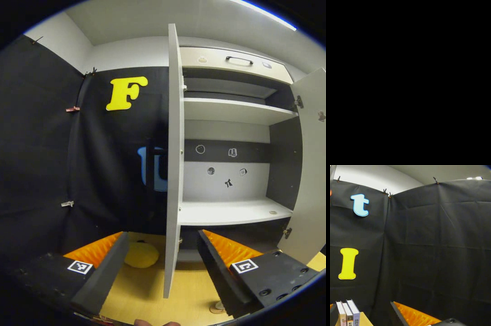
| estimated depth of the surface at (x=402, y=226) | 1070 millimeters |
| depth of the surface at (x=354, y=271) | 910 millimeters |
| camera range to the surface at (x=397, y=255) | 1044 millimeters |
| the surface at (x=379, y=265) z-depth | 1131 millimeters |
| proximity winner the surface at (x=396, y=195) vs the surface at (x=335, y=281) | the surface at (x=335, y=281) |
| the surface at (x=374, y=199) depth (from camera) | 1124 millimeters |
